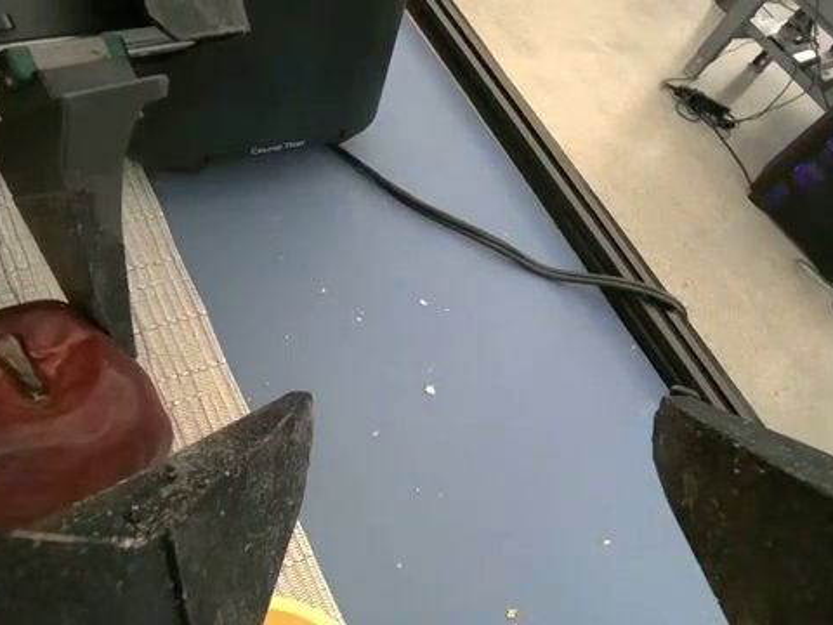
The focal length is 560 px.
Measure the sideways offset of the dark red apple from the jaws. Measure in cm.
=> left by 10.8
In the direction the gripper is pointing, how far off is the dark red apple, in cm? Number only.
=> 2.4
